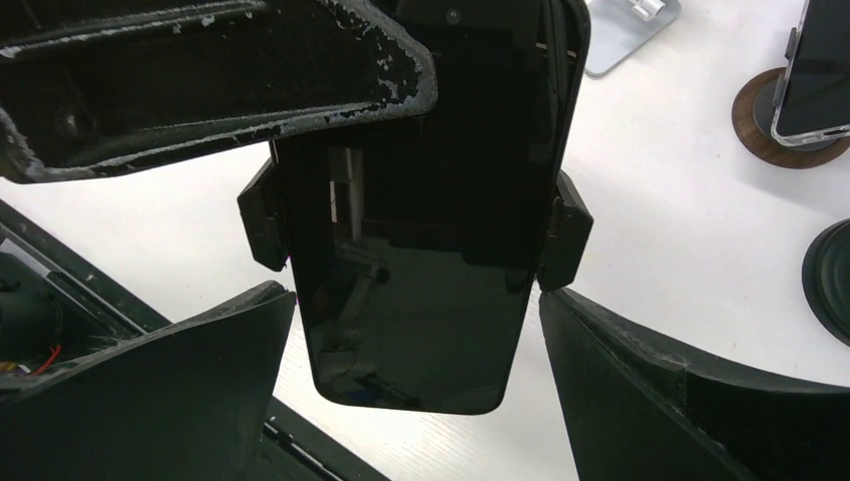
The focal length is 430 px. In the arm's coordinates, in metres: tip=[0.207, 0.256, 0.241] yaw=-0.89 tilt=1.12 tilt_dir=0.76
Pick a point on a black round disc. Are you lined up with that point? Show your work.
Black round disc: pixel (827, 256)
Where the gripper would land if it went straight down: (414, 291)
Error right in the picture ≈ 0.291 m
Error up in the picture ≈ 0.049 m
Picture right, in the arm's axes = (cos(yaw), sin(yaw)) = (cos(-0.89), sin(-0.89)) = (0.629, -0.777)
Picture up, in the arm's axes = (-sin(yaw), cos(yaw)) = (0.777, 0.629)
Move = error right × picture right + error up × picture up = 0.291 × (0.629, -0.777) + 0.049 × (0.777, 0.629) = (0.221, -0.195) m
New position = tip + move = (0.207, 0.256) + (0.221, -0.195) = (0.428, 0.061) m
Length of the move = √(0.221² + (-0.195)²) = 0.295 m
Lined up (within 0.02 m)? 0.295 ≥ 0.02, so no
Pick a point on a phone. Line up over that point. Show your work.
Phone: pixel (813, 90)
Where the gripper would land if it went straight down: (414, 291)
Error right in the picture ≈ 0.258 m
Error up in the picture ≈ 0.156 m
Picture right, in the arm's axes = (cos(yaw), sin(yaw)) = (cos(-0.89), sin(-0.89)) = (0.629, -0.777)
Picture up, in the arm's axes = (-sin(yaw), cos(yaw)) = (0.777, 0.629)
Move = error right × picture right + error up × picture up = 0.258 × (0.629, -0.777) + 0.156 × (0.777, 0.629) = (0.283, -0.102) m
New position = tip + move = (0.207, 0.256) + (0.283, -0.102) = (0.490, 0.154) m
Length of the move = √(0.283² + (-0.102)²) = 0.301 m
Lined up before the move (within 0.02 m)? 0.301 ≥ 0.02, so no
